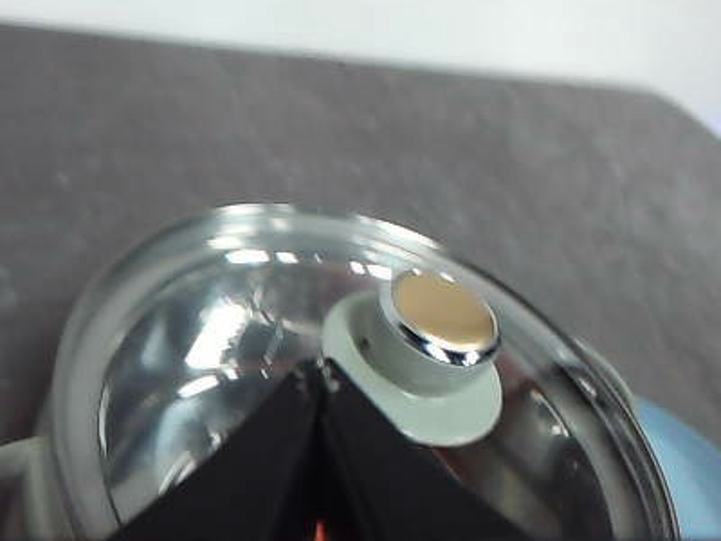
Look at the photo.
<question>Which one is closer up, the spot at pixel <361, 458> or the lid @ <267, 365>?</question>
<answer>spot at pixel <361, 458></answer>
<question>Say the depth of the spot at pixel <222, 64>. Measure in metres.</question>
<answer>0.779</answer>
<question>Given the spot at pixel <130, 127> and the spot at pixel <164, 509>, return the one farther from the camera.</question>
<answer>spot at pixel <130, 127></answer>
